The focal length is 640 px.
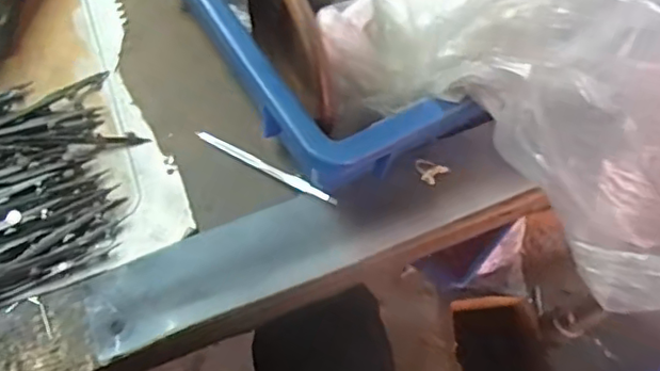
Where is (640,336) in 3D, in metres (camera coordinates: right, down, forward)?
(0.474, 0.232, 1.077)

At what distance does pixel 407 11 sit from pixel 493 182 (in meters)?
0.12

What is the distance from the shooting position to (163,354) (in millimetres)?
378

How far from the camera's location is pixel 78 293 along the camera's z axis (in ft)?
1.21

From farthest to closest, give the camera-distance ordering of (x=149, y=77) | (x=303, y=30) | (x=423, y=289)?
(x=423, y=289), (x=149, y=77), (x=303, y=30)

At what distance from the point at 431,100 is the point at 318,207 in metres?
0.10

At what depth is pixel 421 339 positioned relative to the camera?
1.07 metres

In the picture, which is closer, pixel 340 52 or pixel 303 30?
pixel 303 30

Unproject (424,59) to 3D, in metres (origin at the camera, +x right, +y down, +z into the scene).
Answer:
(0.050, -0.069, 0.352)

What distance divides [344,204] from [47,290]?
19.1 cm

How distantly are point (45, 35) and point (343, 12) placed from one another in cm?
24.6

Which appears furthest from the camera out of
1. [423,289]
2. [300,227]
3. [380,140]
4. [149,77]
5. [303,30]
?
[423,289]

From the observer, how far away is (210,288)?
371 millimetres

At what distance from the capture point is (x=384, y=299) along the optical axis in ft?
3.53

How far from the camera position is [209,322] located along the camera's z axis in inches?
14.60

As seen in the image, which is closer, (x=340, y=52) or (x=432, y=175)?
(x=340, y=52)

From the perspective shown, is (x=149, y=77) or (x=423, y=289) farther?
(x=423, y=289)

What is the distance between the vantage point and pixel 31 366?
0.35 metres

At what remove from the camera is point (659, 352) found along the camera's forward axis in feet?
3.54

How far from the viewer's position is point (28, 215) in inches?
14.31

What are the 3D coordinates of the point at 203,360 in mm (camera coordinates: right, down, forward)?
(-191, 261, 946)

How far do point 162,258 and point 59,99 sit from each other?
0.14 meters

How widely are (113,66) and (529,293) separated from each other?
0.83m
